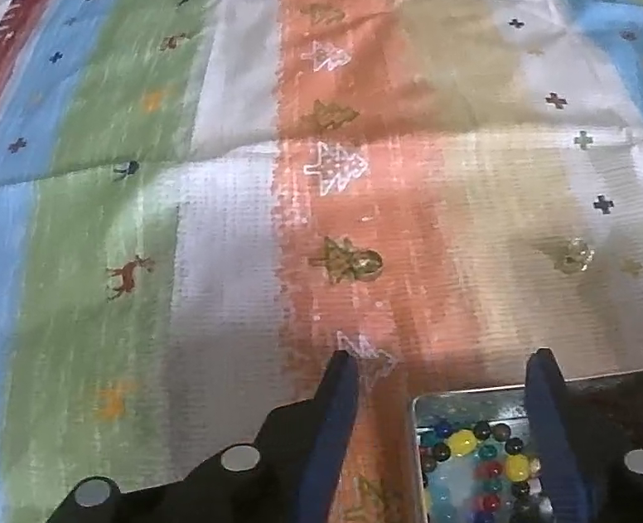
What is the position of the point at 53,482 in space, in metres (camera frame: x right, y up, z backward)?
(-0.157, -0.121, -0.239)

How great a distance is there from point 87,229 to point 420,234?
0.225m

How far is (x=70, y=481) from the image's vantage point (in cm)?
24.0

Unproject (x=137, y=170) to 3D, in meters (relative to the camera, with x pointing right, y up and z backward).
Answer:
(-0.129, 0.060, -0.332)

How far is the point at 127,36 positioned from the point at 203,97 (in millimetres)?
137

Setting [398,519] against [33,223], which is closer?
[398,519]

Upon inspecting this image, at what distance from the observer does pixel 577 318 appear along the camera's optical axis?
284 mm

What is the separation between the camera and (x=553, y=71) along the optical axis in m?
0.393

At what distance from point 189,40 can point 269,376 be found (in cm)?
31.4

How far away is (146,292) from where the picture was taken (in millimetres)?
299

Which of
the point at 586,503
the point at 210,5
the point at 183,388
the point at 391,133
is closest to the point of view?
the point at 586,503

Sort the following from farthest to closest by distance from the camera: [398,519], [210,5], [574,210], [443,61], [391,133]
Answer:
[210,5] > [443,61] > [391,133] > [574,210] > [398,519]

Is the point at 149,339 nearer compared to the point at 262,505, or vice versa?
the point at 262,505

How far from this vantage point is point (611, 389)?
21.2 cm

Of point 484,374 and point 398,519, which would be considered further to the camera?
point 484,374

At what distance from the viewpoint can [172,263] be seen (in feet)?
1.009

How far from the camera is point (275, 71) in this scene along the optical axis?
0.397m

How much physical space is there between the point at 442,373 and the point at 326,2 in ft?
1.189

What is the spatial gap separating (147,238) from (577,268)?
0.280m

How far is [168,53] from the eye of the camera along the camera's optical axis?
41.3 cm

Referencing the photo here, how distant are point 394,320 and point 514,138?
16.5 cm

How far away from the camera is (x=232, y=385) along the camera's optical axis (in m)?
0.265

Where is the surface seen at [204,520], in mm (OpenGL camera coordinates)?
(-20, -39, -70)
